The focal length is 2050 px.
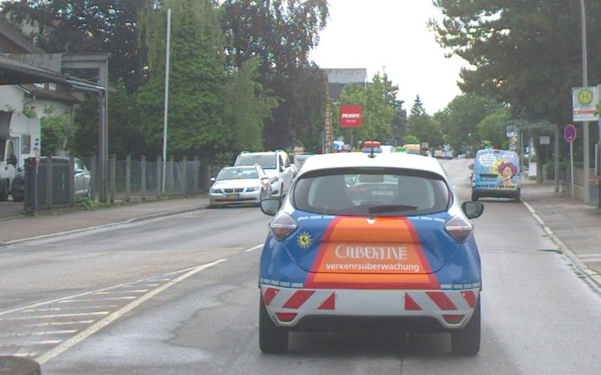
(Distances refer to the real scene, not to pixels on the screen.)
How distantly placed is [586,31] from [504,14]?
12.9 ft

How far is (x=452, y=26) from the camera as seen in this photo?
3086 inches

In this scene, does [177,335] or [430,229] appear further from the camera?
[177,335]

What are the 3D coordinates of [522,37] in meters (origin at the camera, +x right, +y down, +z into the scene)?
(8.19, -5.49, 75.15)

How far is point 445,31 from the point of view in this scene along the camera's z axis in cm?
7845

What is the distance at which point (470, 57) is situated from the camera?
77.7m

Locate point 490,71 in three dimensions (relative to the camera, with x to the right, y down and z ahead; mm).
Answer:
(7066, -4290, 75899)

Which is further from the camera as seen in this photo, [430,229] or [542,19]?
[542,19]

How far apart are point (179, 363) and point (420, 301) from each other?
1951 mm

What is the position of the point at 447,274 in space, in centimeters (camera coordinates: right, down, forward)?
(105, 63, 1471)

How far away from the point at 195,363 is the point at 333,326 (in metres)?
1.20

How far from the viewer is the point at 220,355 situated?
16.1 meters

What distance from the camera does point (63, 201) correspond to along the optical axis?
54.3 metres

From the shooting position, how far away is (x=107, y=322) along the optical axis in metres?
19.1

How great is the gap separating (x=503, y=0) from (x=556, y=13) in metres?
2.11

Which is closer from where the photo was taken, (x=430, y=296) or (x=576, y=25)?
(x=430, y=296)

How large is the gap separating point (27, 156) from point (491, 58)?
66.6 ft

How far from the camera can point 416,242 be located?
48.6 feet

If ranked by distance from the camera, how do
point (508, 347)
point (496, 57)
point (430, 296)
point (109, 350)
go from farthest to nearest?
point (496, 57)
point (508, 347)
point (109, 350)
point (430, 296)

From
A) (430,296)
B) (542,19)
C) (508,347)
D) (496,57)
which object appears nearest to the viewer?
(430,296)

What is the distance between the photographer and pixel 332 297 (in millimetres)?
14747

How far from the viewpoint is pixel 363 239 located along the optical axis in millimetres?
14846

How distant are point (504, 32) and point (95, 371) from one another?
2529 inches
